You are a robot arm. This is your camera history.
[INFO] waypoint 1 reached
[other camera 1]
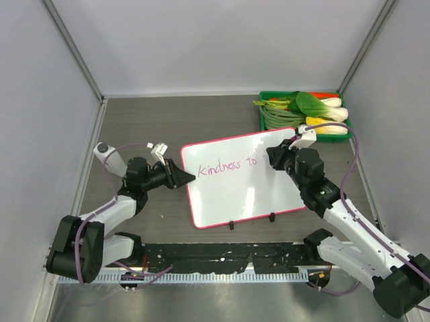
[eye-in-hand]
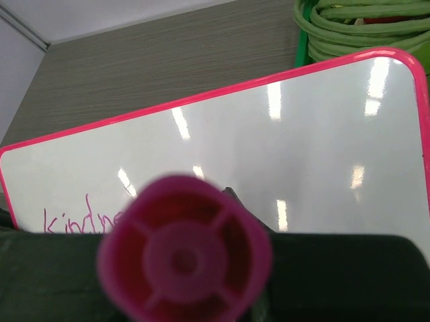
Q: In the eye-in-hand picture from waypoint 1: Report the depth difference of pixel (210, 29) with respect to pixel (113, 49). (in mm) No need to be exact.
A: -104
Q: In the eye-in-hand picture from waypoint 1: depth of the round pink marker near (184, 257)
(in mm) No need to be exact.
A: 43
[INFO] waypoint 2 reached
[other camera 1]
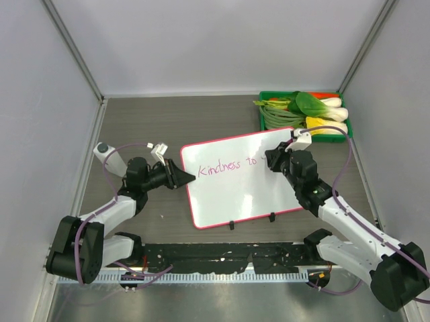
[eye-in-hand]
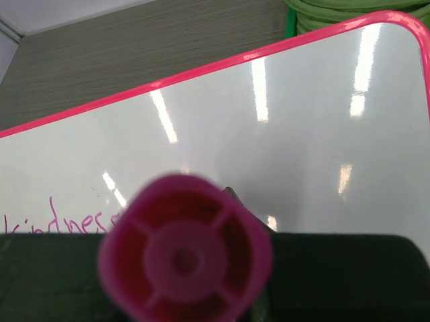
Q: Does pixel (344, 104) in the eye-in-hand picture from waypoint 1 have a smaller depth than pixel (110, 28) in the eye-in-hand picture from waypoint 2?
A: Yes.
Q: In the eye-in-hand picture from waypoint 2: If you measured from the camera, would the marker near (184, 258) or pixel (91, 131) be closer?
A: marker near (184, 258)
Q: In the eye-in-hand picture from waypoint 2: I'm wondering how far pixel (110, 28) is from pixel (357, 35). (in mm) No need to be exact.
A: 554
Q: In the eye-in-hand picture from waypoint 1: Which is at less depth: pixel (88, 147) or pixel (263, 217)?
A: pixel (263, 217)
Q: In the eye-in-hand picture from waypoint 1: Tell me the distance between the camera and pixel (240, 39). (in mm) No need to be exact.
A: 465
